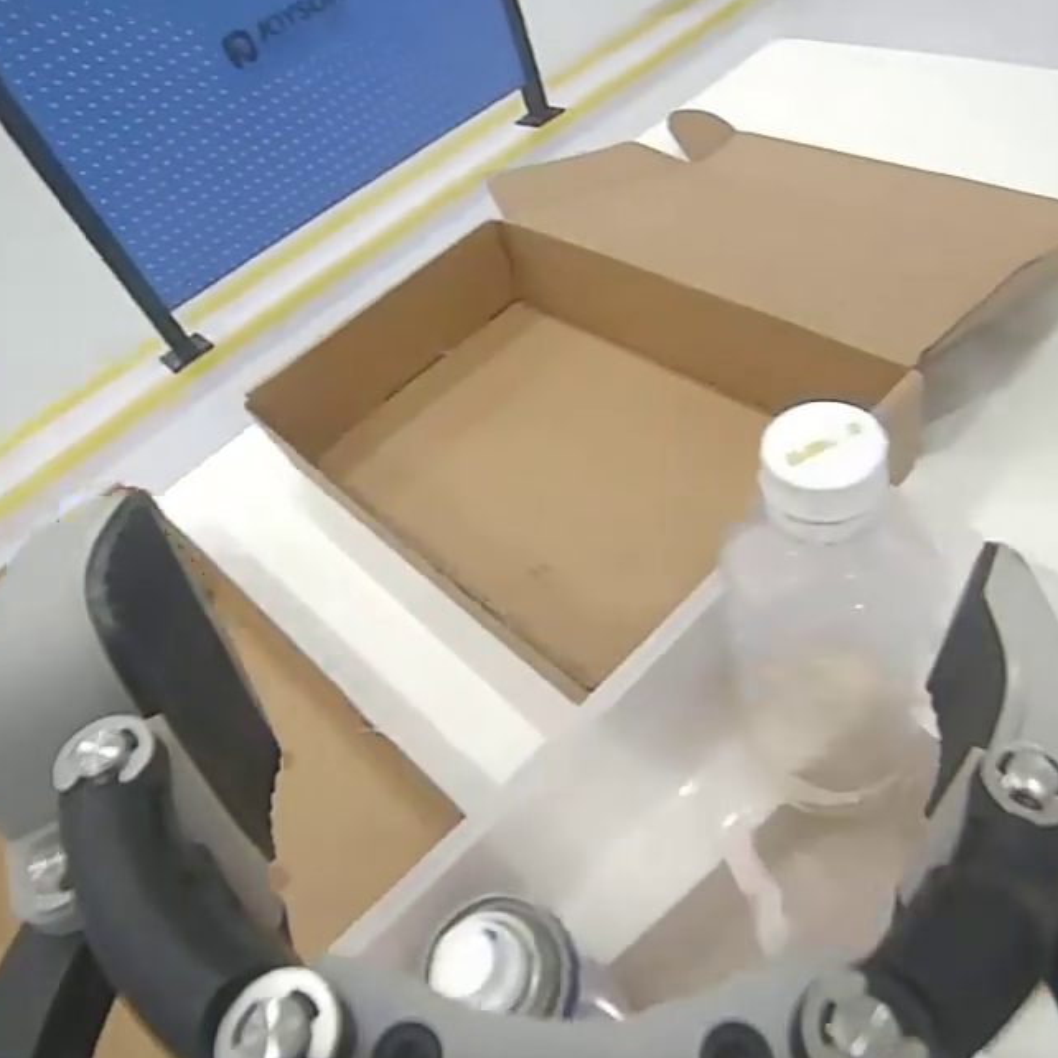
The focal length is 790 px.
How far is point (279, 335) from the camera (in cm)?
223.8
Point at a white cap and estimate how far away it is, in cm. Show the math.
Position in the image: (824, 454)
Edge pixels: (823, 402), (823, 534)
Size in pixels = 534 − 402 = 132 px
True size ≈ 3.9 cm
Depth = focal length × true size ÷ size in pixels = 790 × 3.9 ÷ 132 = 23.3 cm
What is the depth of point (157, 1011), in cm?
6.6
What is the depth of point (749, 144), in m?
0.652
